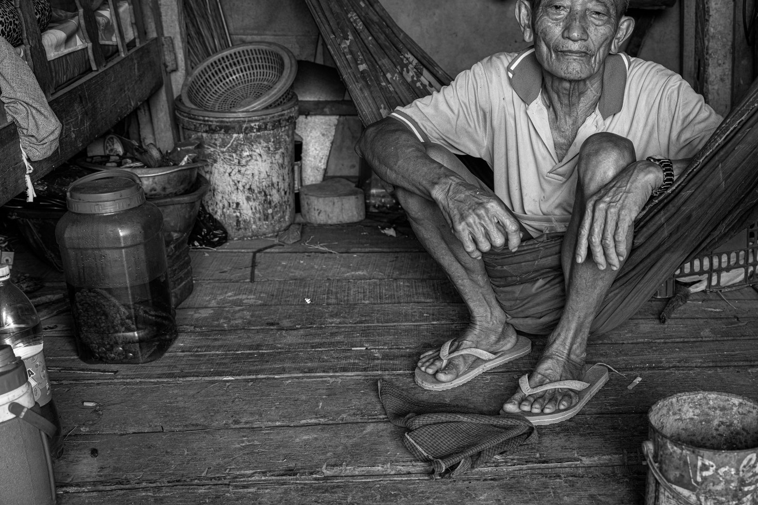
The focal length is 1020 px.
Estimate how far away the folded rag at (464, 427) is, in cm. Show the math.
Edges: (377, 386), (535, 433)
Real size ~ 36.3 cm
Size in the image = sqrt((535 - 377)**2 + (433 - 386)**2) = 165 px
Distance = focal length * real size / size in the image = 1020 * 36.3 / 165 = 224.4 cm
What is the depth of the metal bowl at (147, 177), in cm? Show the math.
Edges: (102, 169), (202, 164)
Real size ~ 31.3 cm
Size in the image = sqrt((202 - 102)**2 + (169 - 164)**2) = 100 px
Distance = focal length * real size / size in the image = 1020 * 31.3 / 100 = 319.3 cm
